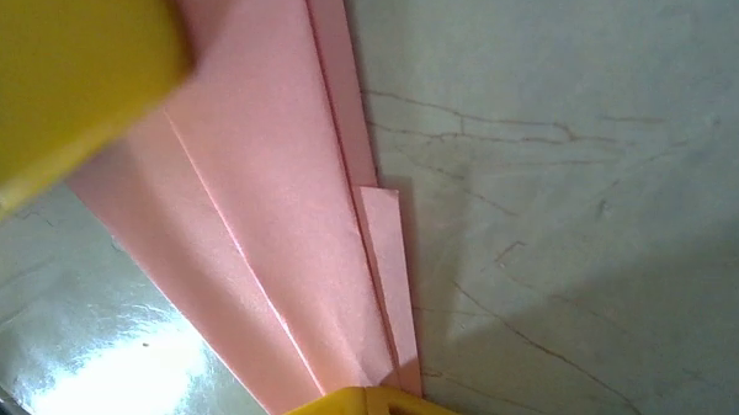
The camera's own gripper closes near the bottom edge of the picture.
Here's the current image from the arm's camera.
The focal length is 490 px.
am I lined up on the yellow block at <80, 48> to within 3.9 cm No
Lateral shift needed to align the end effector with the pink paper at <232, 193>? Left by 2.5 cm
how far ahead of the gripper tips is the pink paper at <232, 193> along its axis 1.5 cm
